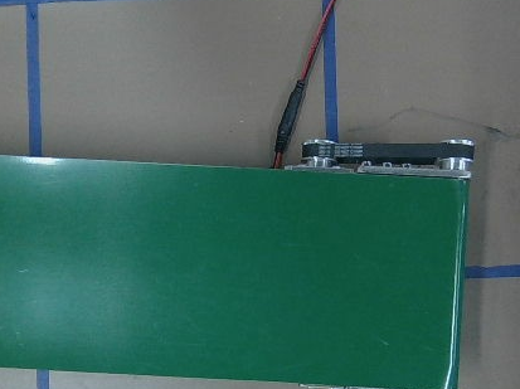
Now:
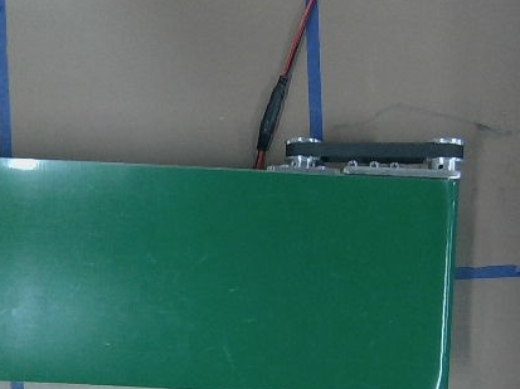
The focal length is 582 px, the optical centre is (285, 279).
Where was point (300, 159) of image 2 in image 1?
[316, 159]
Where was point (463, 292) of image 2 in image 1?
[474, 291]
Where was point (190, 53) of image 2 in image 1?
[212, 59]
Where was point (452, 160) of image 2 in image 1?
[462, 160]
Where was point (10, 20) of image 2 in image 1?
[42, 28]
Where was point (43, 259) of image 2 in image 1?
[70, 253]
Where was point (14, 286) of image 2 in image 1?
[42, 278]
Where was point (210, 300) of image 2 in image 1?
[228, 293]
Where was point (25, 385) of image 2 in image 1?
[51, 376]
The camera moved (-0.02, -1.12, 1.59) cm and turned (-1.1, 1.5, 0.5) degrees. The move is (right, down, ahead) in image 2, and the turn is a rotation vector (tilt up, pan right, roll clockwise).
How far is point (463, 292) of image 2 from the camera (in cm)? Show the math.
Match in image 1: (474, 291)
Lens distortion: small
Without the rotation = (474, 291) rotated by (1.1, -1.5, -0.5) degrees = (457, 278)
Parallax in y = 278 - 292 = -14 px
Pixels from centre = 278 - 279 = -1 px
Depth = (focal length * move down - pixels from centre * move ahead) / parallax = (582 * (-1.12) - (-1) * 1.59) / (-14) = (-651.84 - (-1.59)) / (-14) = -650.25 / (-14) = 46.4 cm
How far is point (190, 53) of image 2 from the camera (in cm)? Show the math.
Match in image 1: (212, 59)
Lens distortion: small
Without the rotation = (212, 59) rotated by (1.1, -1.5, -0.5) degrees = (194, 46)
Parallax in y = 46 - 53 = -7 px, too small to triangulate
Depth ~ 45.4 cm
